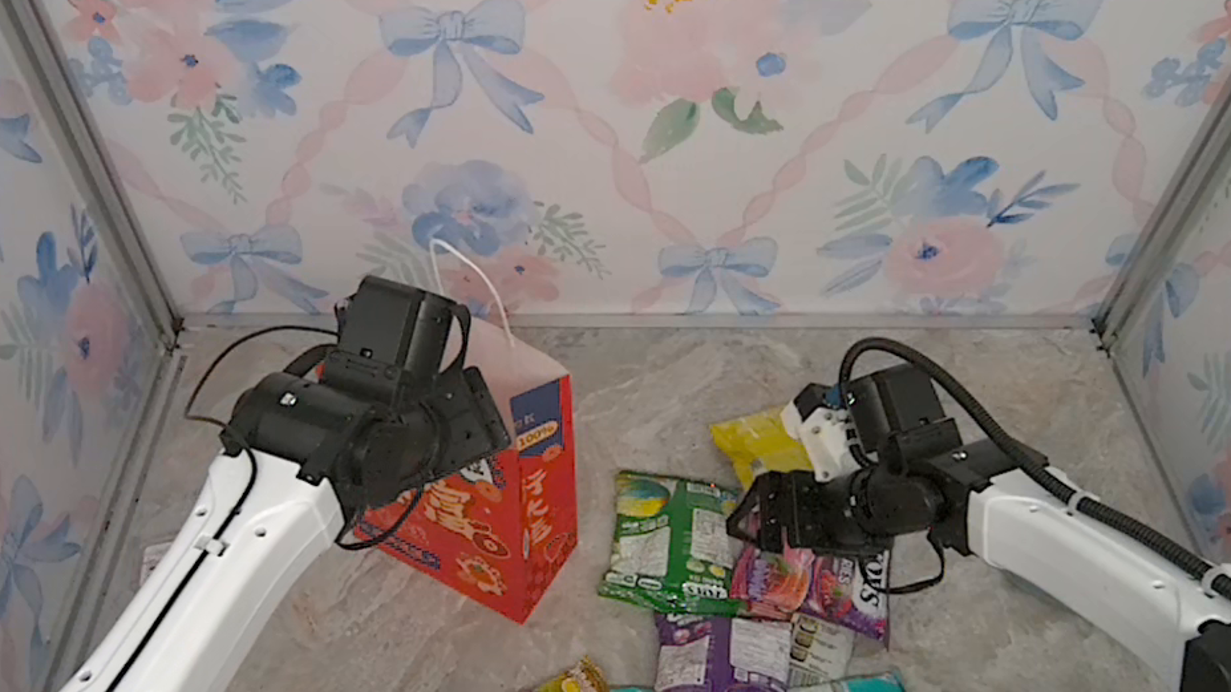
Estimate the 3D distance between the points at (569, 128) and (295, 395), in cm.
62.1
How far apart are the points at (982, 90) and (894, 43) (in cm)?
11.6
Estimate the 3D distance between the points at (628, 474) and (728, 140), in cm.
37.8
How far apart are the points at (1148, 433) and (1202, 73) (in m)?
0.41
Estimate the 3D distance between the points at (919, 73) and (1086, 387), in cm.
43.3
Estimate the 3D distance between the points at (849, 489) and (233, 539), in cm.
49.1
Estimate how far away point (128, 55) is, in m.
0.99
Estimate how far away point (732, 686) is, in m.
0.87
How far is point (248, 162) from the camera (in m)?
1.09
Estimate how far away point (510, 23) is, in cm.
97.7
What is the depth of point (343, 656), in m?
0.95
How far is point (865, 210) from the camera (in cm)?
115.1
